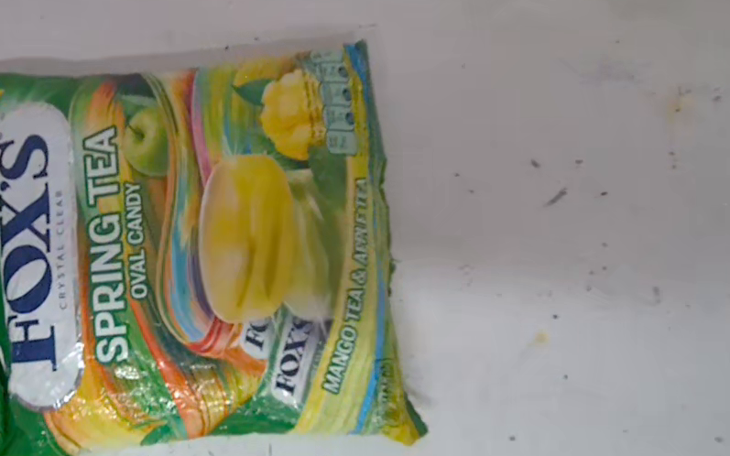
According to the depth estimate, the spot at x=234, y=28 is 240 mm from the camera.
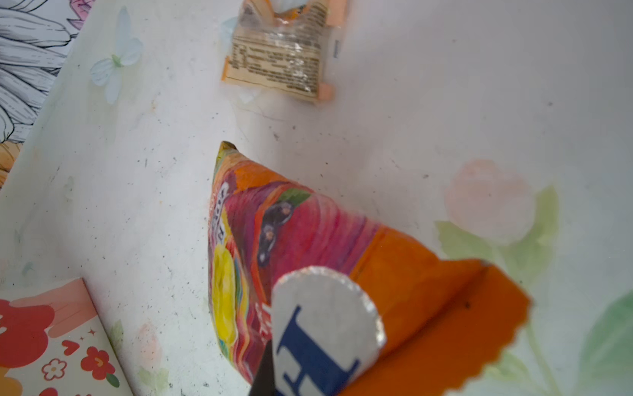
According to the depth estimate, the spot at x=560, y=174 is 144 mm from the camera.
